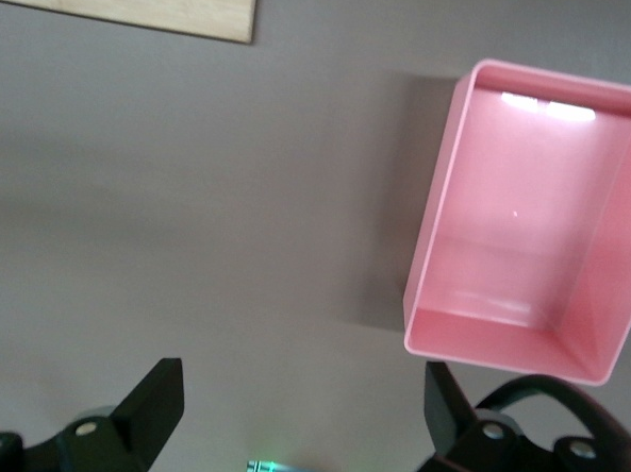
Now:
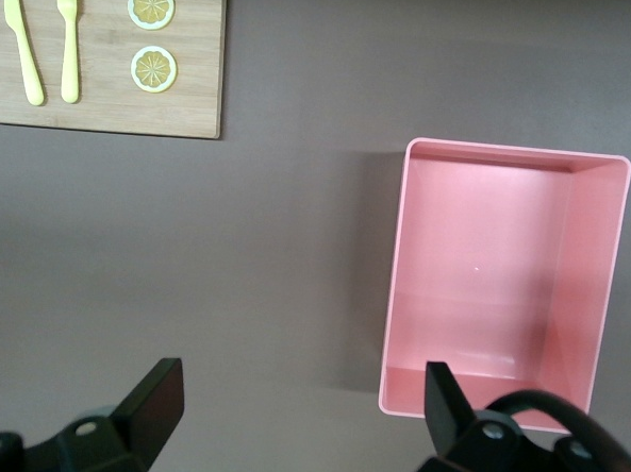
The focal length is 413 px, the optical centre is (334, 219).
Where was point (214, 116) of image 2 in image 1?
[246, 15]
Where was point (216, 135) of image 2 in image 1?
[247, 39]
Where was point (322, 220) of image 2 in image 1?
[358, 147]
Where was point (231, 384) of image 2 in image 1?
[244, 311]
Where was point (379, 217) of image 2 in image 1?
[419, 149]
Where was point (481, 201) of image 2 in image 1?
[532, 141]
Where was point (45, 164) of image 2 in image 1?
[46, 55]
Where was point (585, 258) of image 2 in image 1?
out of view
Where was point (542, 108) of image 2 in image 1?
[618, 42]
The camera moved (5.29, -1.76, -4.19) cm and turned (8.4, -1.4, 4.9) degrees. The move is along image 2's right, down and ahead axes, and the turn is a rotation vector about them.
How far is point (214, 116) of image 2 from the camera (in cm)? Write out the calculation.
Same point in image 1: (246, 15)
Lens distortion: small
With the camera's turn undone = (246, 15) rotated by (-8.4, 1.4, -4.9) degrees = (248, 94)
Parallax in x = 248 - 214 = 34 px
Pixels from centre = 248 - 334 = -86 px
Depth = (focal length * move right - pixels from centre * move ahead) / parallax = (413 * 5.29 - (-86) * (-4.19)) / 34 = (2184.77 - 360.34) / 34 = 1824.43 / 34 = 53.7 cm
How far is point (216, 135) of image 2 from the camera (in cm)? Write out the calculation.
Same point in image 1: (247, 39)
Lens distortion: small
With the camera's turn undone = (247, 39) rotated by (-8.4, 1.4, -4.9) degrees = (250, 115)
Parallax in x = 250 - 216 = 34 px
Pixels from centre = 250 - 334 = -84 px
Depth = (focal length * move right - pixels from centre * move ahead) / parallax = (413 * 5.29 - (-84) * (-4.19)) / 34 = (2184.77 - 351.96) / 34 = 1832.81 / 34 = 53.9 cm
